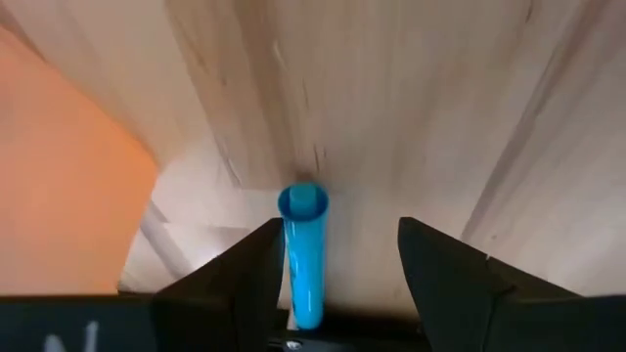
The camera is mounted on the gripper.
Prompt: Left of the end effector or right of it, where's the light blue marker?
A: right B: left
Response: B: left

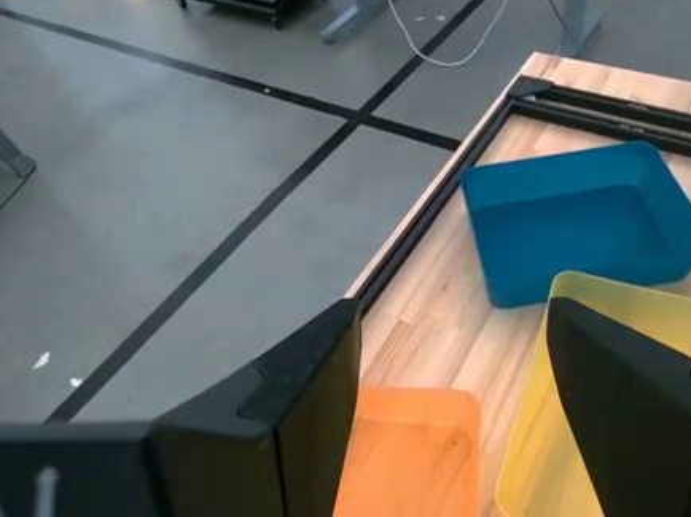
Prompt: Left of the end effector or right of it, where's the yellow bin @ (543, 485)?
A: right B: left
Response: A: right

